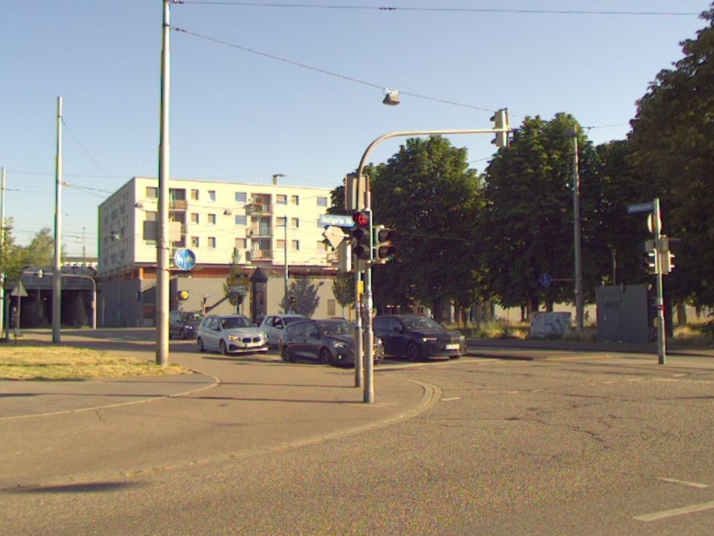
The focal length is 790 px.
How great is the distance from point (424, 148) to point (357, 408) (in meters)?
44.9

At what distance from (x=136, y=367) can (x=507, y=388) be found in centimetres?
864

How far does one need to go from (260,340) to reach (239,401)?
1863cm

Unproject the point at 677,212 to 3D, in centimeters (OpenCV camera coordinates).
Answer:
(1390, -232, 3493)

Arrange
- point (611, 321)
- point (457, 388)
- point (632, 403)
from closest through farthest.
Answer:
1. point (632, 403)
2. point (457, 388)
3. point (611, 321)

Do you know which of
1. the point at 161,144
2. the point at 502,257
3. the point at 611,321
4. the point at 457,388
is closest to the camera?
the point at 457,388

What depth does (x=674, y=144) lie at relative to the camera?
32.2 meters

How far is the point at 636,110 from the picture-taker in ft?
108

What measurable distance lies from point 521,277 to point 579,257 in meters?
4.63

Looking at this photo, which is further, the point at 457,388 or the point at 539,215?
the point at 539,215

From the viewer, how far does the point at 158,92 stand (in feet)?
69.0

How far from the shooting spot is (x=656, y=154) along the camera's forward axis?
3251cm

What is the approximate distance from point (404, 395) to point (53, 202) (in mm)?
24719

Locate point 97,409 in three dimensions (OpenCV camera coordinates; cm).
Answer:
(-392, 205, 1186)

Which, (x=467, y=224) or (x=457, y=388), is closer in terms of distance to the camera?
(x=457, y=388)

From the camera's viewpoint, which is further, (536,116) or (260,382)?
(536,116)

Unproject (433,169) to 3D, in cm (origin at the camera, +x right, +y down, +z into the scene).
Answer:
(529, -652, 5497)

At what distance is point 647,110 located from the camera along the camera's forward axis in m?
33.3

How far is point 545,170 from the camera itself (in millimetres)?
48581

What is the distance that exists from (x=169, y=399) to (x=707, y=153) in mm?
27317

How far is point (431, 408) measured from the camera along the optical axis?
12151 mm

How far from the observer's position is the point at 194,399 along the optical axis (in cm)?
1302

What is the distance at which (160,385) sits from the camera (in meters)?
14.6
